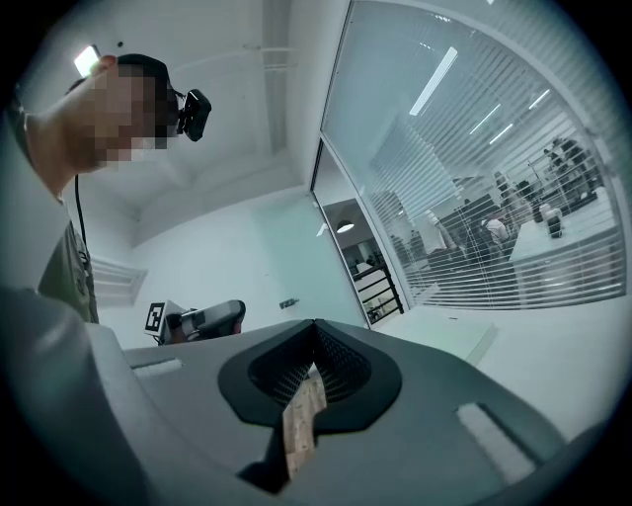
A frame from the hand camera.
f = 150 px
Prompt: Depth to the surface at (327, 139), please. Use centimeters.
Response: 113.4 cm

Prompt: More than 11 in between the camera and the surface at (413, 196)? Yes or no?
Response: yes

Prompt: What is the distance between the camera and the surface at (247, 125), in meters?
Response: 1.703 m

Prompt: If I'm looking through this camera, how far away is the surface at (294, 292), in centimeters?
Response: 169.4 cm

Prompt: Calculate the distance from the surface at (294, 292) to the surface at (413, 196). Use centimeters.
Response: 150.0 cm

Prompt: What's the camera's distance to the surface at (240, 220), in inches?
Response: 72.2 in

